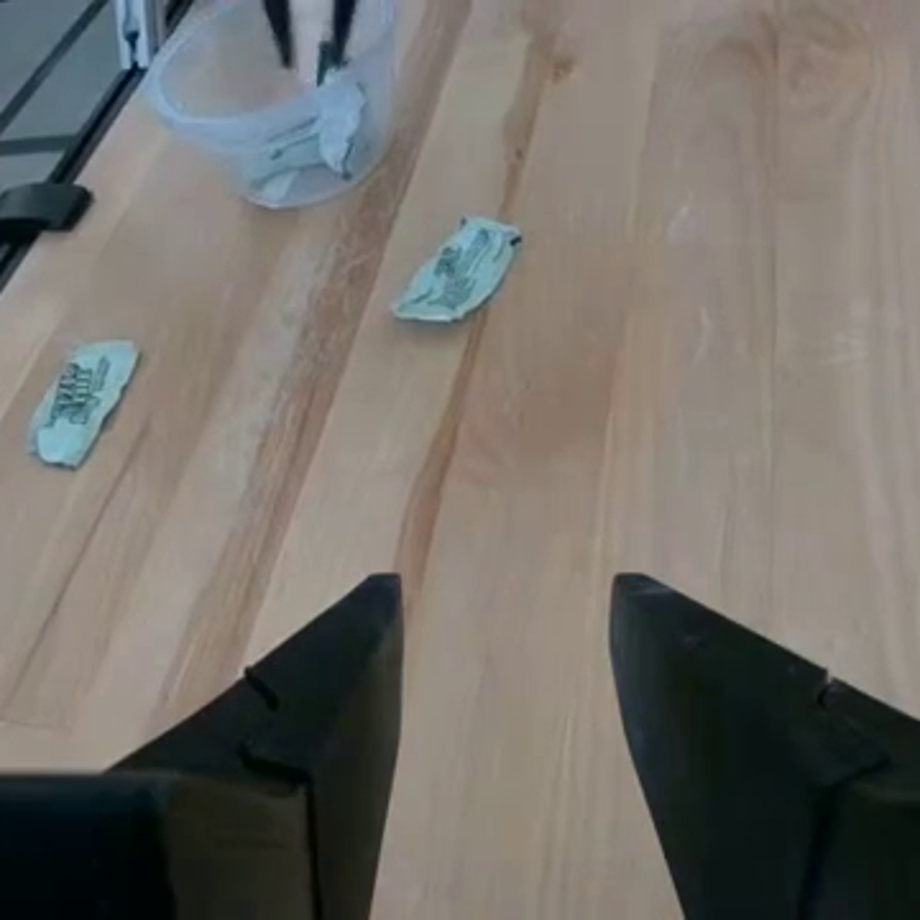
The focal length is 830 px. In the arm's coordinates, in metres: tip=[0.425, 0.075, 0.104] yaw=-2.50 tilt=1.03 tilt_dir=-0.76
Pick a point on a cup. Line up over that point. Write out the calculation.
Cup: at (338, 116)
Going straight down, the gripper lands at: (592, 814)
Offset right in the image ~ -0.063 m
Offset up in the image ~ 0.243 m
Image right, in the arm's axes = (cos(yaw), sin(yaw)) = (cos(-2.50), sin(-2.50)) = (-0.801, -0.598)
Image up, in the arm's axes = (-sin(yaw), cos(yaw)) = (0.598, -0.801)
Move = offset right * image right + offset up * image up = -0.063 * (-0.801, -0.598) + 0.243 * (0.598, -0.801) = (0.196, -0.157) m
Target = tip + move = (0.425, 0.075) + (0.196, -0.157) = (0.621, -0.082) m
Distance to move = sqrt(0.196**2 + (-0.157)**2) = 0.251 m
Lined up to begin with (within 0.02 m)? 0.251 >= 0.02, so no
